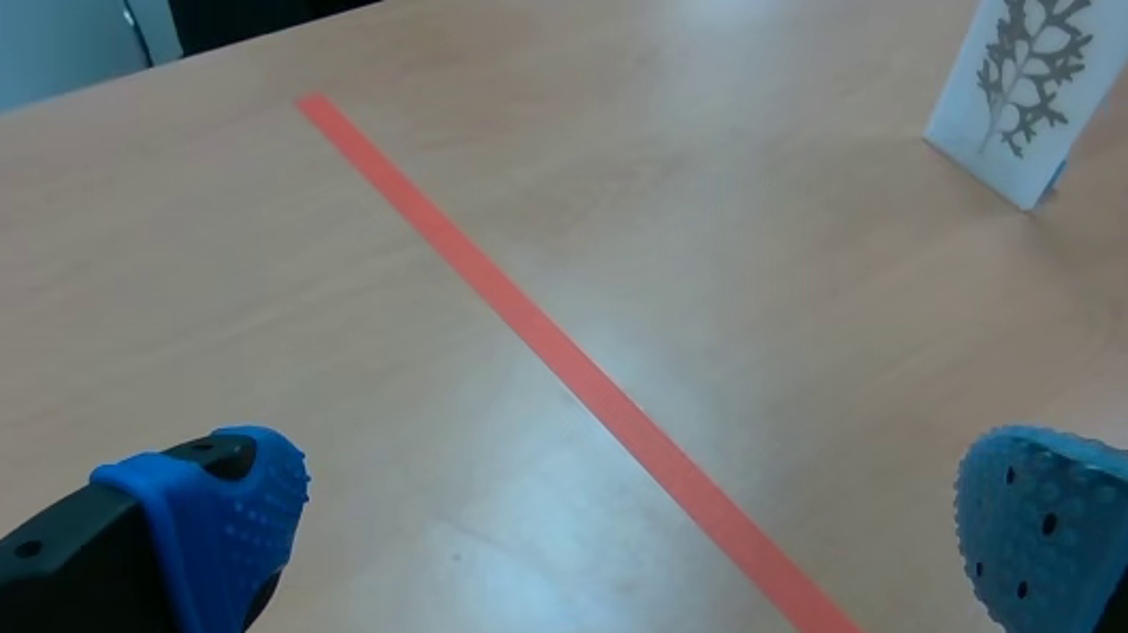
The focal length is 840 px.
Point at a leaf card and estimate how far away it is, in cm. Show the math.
Position in the image: (1050, 52)
Endpoints: (979, 1), (1114, 83)
Size in the image = sqrt((1114 - 979)^2 + (83 - 1)^2) = 158 px
True size: about 8.9 cm
Depth = focal length * true size / size in the image = 840 * 8.9 / 158 = 47.3 cm
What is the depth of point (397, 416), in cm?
38.3
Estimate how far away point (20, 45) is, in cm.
96.0
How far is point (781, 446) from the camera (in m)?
0.38
